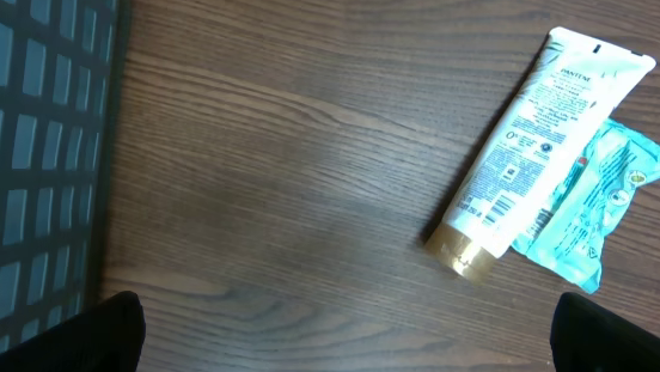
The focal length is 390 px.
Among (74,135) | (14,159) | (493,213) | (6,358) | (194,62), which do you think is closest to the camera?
(6,358)

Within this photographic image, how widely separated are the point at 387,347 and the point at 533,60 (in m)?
0.264

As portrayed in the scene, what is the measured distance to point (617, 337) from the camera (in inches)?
2.75

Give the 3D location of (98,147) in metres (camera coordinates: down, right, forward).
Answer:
(-0.027, -0.160, 0.272)

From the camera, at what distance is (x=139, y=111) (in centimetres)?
31.0

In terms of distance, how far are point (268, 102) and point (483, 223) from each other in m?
0.187

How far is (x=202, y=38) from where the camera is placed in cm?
30.9

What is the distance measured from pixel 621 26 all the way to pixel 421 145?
0.647 feet

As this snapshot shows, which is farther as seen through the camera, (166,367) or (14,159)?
(166,367)

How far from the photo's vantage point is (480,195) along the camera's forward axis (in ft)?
0.916

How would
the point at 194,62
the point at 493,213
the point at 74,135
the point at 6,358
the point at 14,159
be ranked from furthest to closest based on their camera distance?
the point at 194,62 → the point at 493,213 → the point at 74,135 → the point at 14,159 → the point at 6,358

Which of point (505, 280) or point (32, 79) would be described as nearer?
point (32, 79)

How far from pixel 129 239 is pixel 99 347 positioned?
256 millimetres

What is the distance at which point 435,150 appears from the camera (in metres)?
0.312

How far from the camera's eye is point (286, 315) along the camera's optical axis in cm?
31.3

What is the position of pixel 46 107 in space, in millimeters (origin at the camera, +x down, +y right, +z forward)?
(-41, -149, 205)

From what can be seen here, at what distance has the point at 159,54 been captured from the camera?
0.309 metres

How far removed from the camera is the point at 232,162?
311mm

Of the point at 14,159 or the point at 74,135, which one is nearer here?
the point at 14,159

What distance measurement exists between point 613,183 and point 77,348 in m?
0.325

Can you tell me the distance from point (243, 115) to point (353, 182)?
4.04 inches

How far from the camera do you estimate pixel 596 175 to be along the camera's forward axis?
0.277 metres

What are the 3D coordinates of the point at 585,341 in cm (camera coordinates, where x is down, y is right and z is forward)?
(3.1, 5.1, 7.6)
